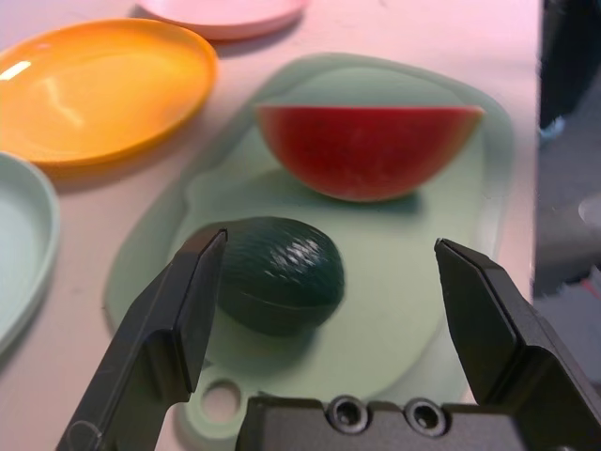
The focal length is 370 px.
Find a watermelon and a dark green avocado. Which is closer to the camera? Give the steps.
Watermelon: at (360, 154), depth ≈ 20.5 cm
Dark green avocado: at (283, 274), depth ≈ 16.6 cm
Compare the depths: 16.6 < 20.5
Answer: dark green avocado
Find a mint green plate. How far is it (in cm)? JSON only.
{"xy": [385, 348], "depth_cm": 20.4}
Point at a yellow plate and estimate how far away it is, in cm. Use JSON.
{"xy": [92, 91], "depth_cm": 33.5}
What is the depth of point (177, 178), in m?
0.281
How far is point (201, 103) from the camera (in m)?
0.315
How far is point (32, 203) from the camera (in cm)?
25.7
